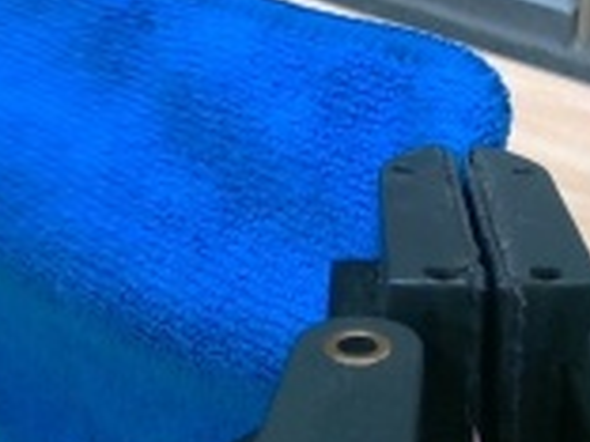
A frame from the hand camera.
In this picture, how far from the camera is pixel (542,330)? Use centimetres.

7.7 centimeters.

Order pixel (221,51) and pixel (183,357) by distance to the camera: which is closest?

Pixel (183,357).

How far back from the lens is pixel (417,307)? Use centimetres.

7.9 centimeters.

